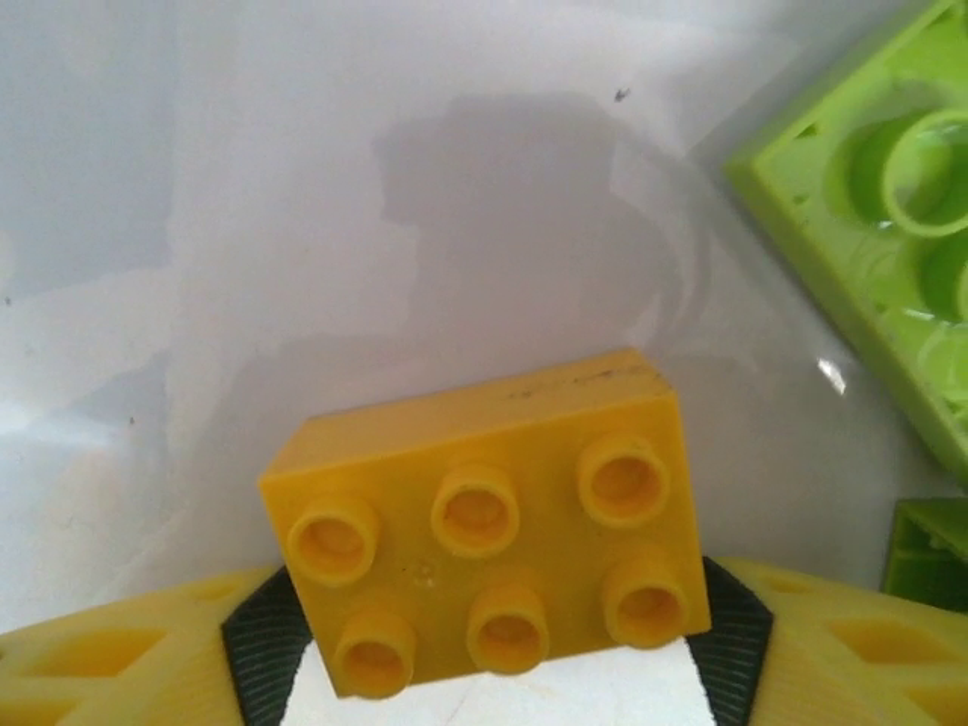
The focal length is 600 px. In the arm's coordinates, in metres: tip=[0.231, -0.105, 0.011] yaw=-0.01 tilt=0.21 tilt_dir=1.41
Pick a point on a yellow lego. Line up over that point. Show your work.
Yellow lego: pixel (492, 530)
Going straight down, the gripper lands at: (494, 583)
Gap right in the image ~ -0.001 m
Gap up in the image ~ 0.022 m
Image right, in the arm's axes = (cos(yaw), sin(yaw)) = (cos(-0.01), sin(-0.01)) = (1.000, -0.010)
Image up, in the arm's axes = (-sin(yaw), cos(yaw)) = (0.010, 1.000)
Move = gap right * image right + gap up * image up = -0.001 * (1.000, -0.010) + 0.022 * (0.010, 1.000) = (-0.001, 0.022) m
Goal = tip + move = (0.231, -0.105) + (-0.001, 0.022) = (0.230, -0.083) m
Distance to move = sqrt((-0.001)**2 + 0.022**2) = 0.022 m
Lined up before the move (within 0.02 m)? 0.022 >= 0.02, so no
